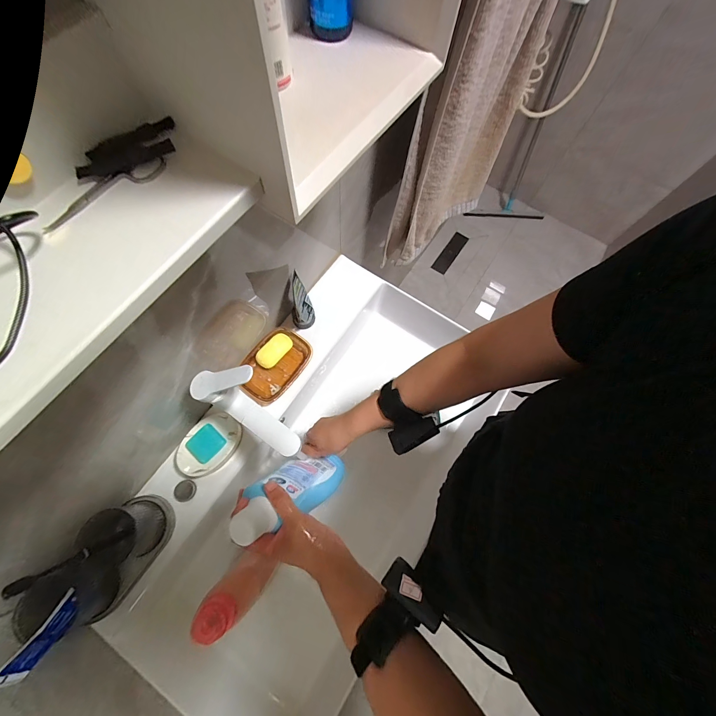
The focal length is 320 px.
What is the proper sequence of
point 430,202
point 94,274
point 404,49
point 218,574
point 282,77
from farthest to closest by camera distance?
point 430,202 → point 218,574 → point 404,49 → point 282,77 → point 94,274

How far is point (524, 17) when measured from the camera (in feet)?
1.678

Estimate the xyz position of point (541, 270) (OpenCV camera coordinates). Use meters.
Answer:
(1.068, -0.510, 1.854)

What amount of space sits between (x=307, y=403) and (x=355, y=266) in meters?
0.332

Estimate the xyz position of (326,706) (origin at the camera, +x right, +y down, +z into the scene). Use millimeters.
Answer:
(-55, 617, 564)

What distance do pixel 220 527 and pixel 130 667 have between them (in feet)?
0.690

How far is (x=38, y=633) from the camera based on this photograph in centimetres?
42.3

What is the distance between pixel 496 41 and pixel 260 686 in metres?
1.125

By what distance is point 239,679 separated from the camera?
54.9 centimetres

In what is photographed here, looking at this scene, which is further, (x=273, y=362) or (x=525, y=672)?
(x=273, y=362)

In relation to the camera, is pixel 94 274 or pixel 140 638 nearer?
pixel 94 274

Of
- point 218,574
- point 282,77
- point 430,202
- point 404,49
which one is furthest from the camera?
point 430,202

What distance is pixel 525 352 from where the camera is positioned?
0.363m

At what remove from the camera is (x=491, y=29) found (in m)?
0.432

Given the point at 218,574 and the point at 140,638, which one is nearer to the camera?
the point at 140,638

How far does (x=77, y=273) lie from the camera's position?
199mm

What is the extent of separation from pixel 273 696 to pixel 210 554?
258 mm

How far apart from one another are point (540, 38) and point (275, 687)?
1.286 m

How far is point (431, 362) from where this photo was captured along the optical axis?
1.443ft

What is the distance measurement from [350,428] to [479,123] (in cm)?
64.3

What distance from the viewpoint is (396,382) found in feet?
1.532

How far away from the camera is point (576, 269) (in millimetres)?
1814

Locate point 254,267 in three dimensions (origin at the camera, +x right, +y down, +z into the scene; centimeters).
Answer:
(-26.6, -23.2, 81.7)
